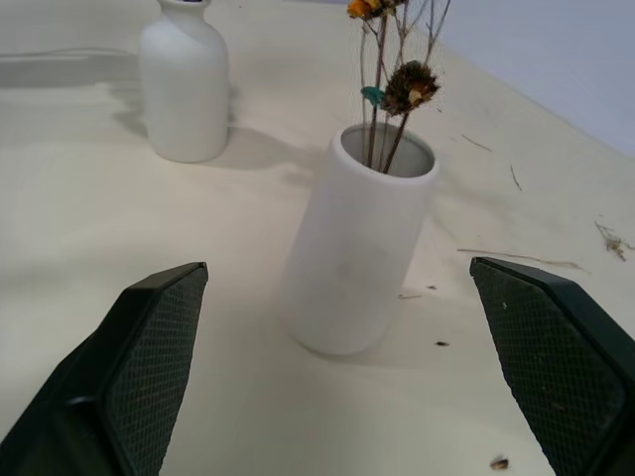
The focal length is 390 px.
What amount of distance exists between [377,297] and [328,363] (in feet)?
0.218

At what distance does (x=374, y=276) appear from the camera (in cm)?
20.6

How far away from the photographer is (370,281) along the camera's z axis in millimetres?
208

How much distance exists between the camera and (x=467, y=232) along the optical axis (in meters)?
0.377

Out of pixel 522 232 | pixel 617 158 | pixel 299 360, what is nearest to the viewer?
pixel 299 360

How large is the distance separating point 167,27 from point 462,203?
31.8 cm

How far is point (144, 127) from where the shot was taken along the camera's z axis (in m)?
0.401

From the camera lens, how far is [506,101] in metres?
0.641

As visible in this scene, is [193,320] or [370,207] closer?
[193,320]

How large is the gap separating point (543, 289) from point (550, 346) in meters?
0.011

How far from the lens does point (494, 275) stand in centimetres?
9.3

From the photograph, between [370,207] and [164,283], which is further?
[370,207]

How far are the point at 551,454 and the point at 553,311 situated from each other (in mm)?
26

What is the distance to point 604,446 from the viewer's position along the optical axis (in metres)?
0.059

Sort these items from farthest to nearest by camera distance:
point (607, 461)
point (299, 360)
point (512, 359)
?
point (299, 360) → point (512, 359) → point (607, 461)

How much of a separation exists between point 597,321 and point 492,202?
1.283ft

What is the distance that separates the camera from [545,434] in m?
0.072

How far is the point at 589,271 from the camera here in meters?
0.378

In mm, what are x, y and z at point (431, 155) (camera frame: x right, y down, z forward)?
(60, -41, 196)

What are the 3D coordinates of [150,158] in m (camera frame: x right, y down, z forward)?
(-0.155, -0.075, 0.373)

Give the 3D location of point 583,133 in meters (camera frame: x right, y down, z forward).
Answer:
(0.436, -0.165, 0.620)

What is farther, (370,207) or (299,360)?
(299,360)

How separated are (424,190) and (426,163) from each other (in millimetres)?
26
